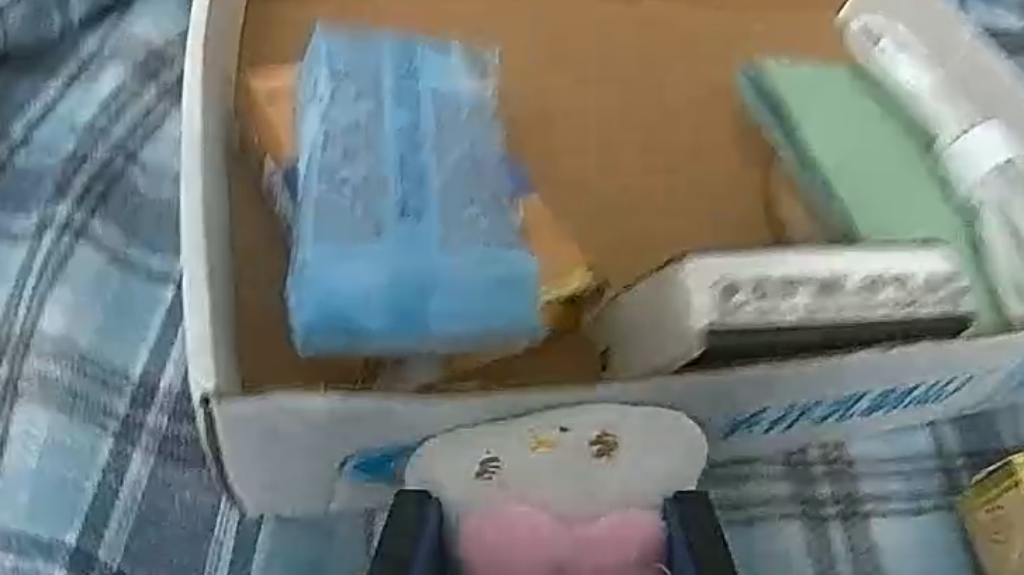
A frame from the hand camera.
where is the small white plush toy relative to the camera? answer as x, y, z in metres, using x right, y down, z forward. (0.000, 0.028, 0.116)
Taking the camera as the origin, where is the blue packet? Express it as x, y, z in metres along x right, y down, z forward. (-0.022, -0.006, 0.136)
